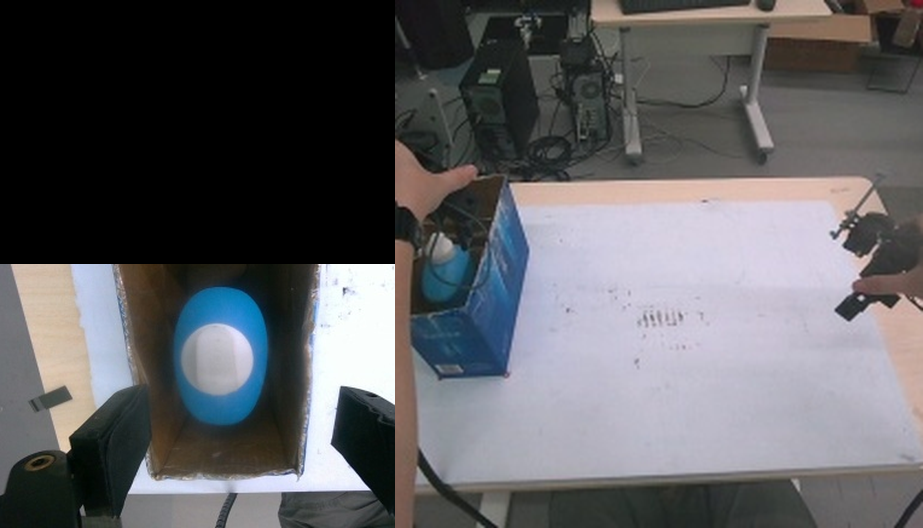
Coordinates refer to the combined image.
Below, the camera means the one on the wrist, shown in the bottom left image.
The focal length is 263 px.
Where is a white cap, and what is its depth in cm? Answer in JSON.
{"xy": [219, 359], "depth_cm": 10.9}
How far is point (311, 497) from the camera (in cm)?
51.6
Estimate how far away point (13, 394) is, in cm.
98.4
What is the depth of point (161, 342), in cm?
18.9
